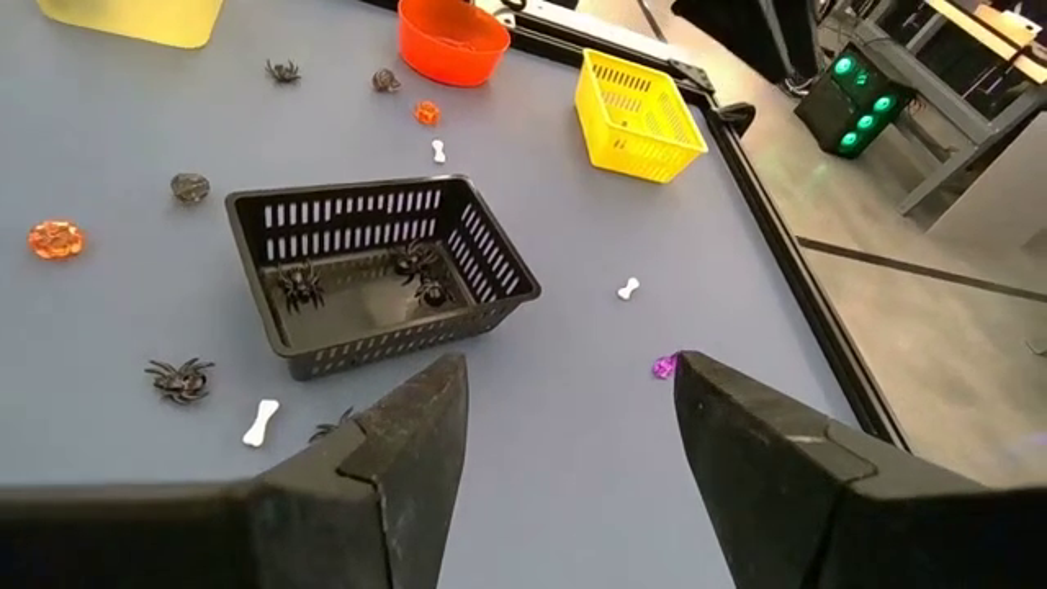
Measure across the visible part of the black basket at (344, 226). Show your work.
Physical size ≈ 10.9 cm
Edge pixels: (366, 183), (411, 351)
Size in the image = √((411 - 366)² + (351 - 183)²) = 174 px
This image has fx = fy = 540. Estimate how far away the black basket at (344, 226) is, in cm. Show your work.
Distance = focal length · physical size / size in the image = 540 · 10.9 / 174 = 33.8 cm
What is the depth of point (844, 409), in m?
0.437
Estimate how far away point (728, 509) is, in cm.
8.4
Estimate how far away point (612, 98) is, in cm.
62.1
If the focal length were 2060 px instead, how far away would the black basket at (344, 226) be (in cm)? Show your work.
Distance = focal length · physical size / size in the image = 2060 · 10.9 / 174 = 129.0 cm
